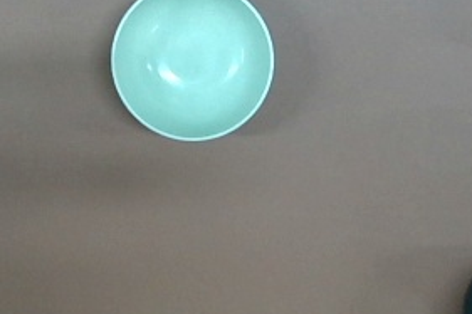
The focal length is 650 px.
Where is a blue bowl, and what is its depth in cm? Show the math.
Position in the image: (192, 44)
Endpoints: (111, 60), (274, 60)
Span in the image = 274 - 111 = 163 px
Actual span ≈ 14.1 cm
Depth = focal length * actual span / span in the image = 650 * 14.1 / 163 = 56.2 cm
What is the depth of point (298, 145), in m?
0.608
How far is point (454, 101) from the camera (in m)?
0.595
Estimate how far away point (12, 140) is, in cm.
61.1
